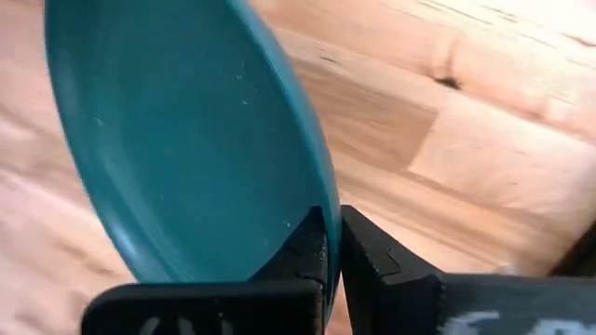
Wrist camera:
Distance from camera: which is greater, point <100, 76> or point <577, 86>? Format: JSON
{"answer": "point <100, 76>"}
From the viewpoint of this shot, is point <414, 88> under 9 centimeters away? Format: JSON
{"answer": false}
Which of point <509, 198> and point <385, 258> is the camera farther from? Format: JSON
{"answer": "point <509, 198>"}
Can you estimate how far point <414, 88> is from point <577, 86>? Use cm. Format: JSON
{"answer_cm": 6.6}
